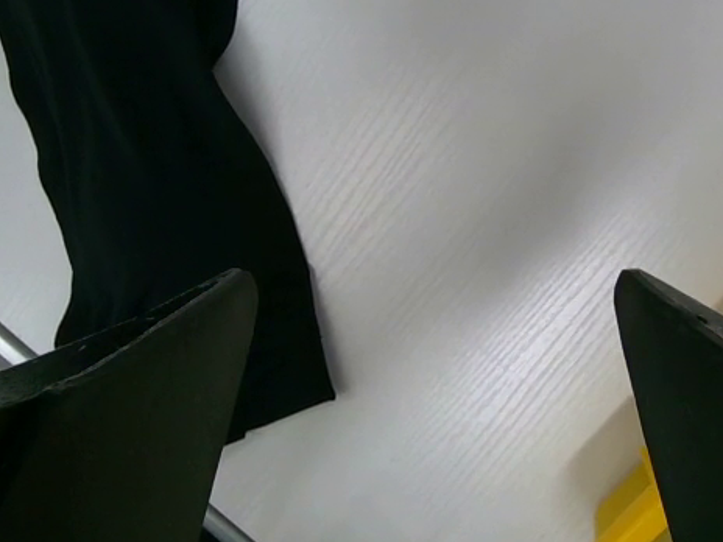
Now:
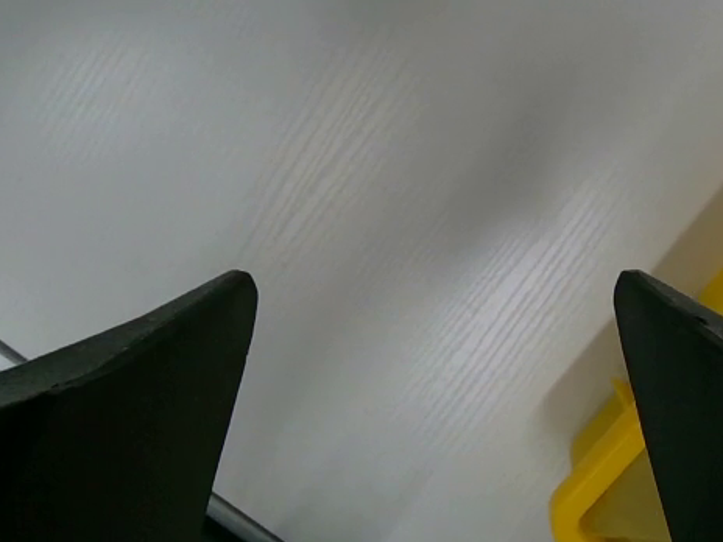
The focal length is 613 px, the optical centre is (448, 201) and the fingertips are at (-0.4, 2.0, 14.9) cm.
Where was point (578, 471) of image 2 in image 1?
[602, 541]
